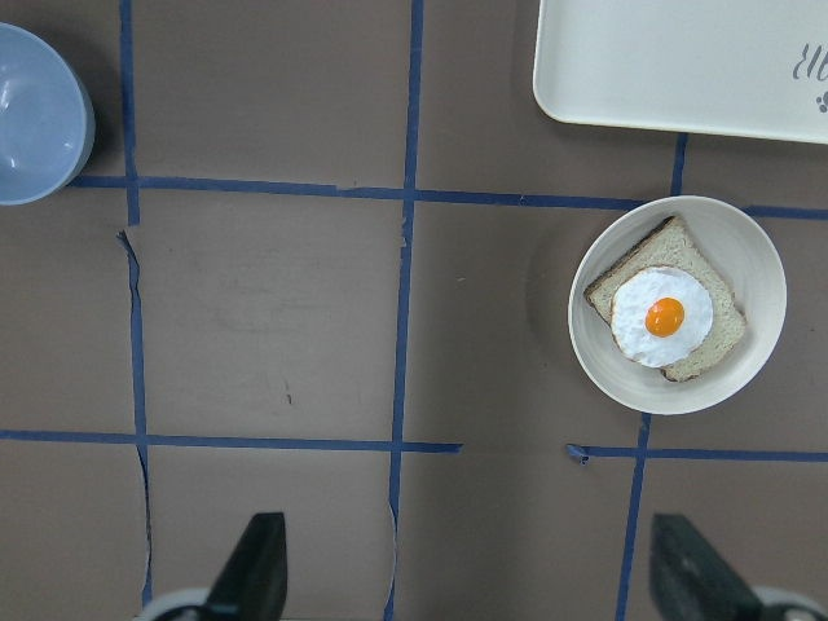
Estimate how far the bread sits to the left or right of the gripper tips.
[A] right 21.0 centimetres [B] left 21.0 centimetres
A
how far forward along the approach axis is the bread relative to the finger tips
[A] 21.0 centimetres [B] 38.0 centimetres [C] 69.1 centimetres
B
